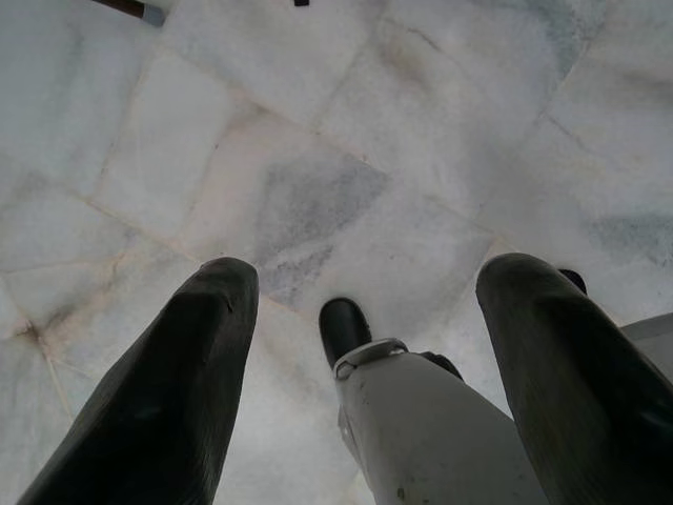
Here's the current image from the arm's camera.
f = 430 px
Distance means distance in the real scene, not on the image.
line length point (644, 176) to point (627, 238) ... 10cm.
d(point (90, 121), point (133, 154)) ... 8cm.
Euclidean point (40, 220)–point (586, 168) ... 83cm.
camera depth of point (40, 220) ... 65cm.
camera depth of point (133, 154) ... 64cm.
